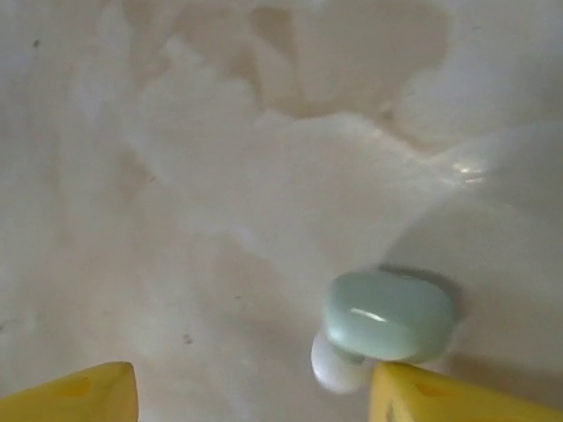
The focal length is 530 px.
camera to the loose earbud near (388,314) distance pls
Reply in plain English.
The z-distance from the camera to the loose earbud near (388,314) is 0.095 m.
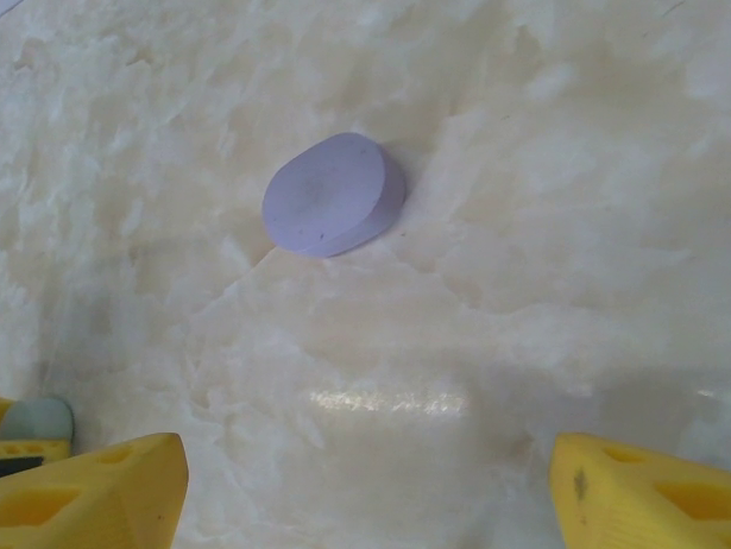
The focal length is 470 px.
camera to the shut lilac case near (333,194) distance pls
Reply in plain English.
The z-distance from the camera to the shut lilac case near (333,194) is 0.179 m.
